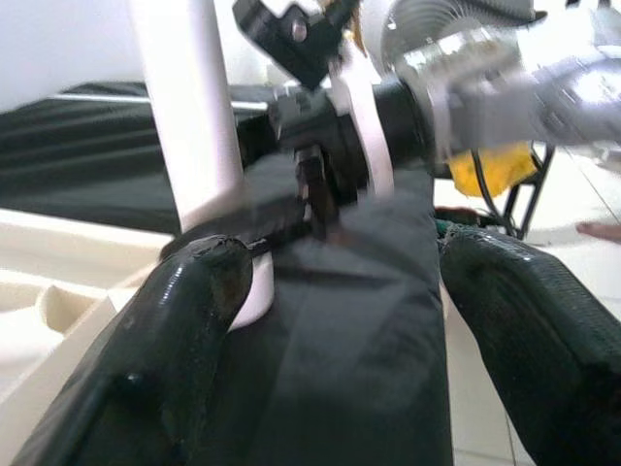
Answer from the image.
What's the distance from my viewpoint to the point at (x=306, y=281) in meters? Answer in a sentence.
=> The camera is separated from the point at (x=306, y=281) by 0.328 meters.
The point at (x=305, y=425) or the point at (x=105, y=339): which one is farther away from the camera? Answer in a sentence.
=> In terms of distance to the camera, between the point at (x=305, y=425) and the point at (x=105, y=339) the larger belongs to the point at (x=305, y=425).
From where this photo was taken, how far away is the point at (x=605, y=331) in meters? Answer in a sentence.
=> The point at (x=605, y=331) is at a depth of 0.058 meters.
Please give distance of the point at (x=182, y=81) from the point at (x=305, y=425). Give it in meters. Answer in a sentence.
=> The actual distance between the point at (x=182, y=81) and the point at (x=305, y=425) is close to 0.191 meters.
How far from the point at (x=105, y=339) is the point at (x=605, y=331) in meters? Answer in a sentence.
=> The straight-line distance between the point at (x=605, y=331) and the point at (x=105, y=339) is 0.076 meters.
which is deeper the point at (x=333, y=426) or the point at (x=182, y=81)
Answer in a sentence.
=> When the point at (x=333, y=426) and the point at (x=182, y=81) are compared by camera distance, the farther is the point at (x=333, y=426).
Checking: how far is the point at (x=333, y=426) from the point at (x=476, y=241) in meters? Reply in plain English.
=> Straight-line distance, the point at (x=333, y=426) to the point at (x=476, y=241): 0.176 meters.
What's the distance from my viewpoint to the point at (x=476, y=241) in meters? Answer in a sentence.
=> The distance between the lens and the point at (x=476, y=241) is 0.083 meters.
